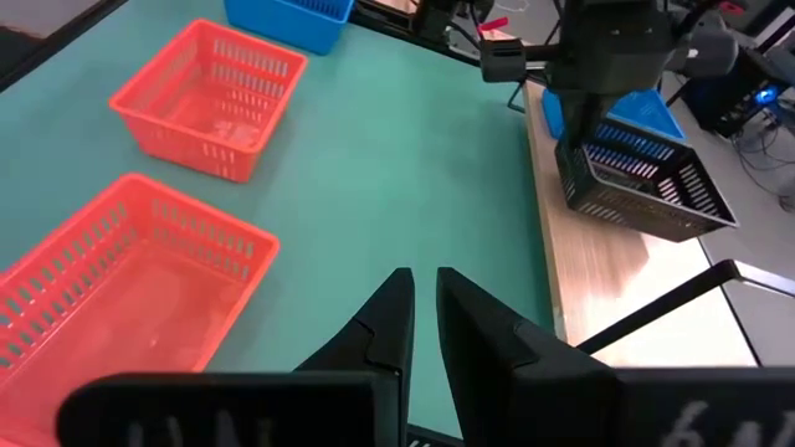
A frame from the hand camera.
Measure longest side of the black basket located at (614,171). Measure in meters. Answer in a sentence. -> The true length of the black basket located at (614,171), not its pixel size, is 0.175 meters.
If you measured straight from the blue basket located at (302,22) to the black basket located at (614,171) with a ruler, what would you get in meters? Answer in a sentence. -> Going straight from the blue basket located at (302,22) to the black basket located at (614,171) covers 0.401 meters.
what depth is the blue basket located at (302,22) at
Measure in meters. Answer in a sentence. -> The depth of the blue basket located at (302,22) is 0.476 meters.
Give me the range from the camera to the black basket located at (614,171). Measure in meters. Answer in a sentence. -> The distance between the camera and the black basket located at (614,171) comes out to 0.459 meters.
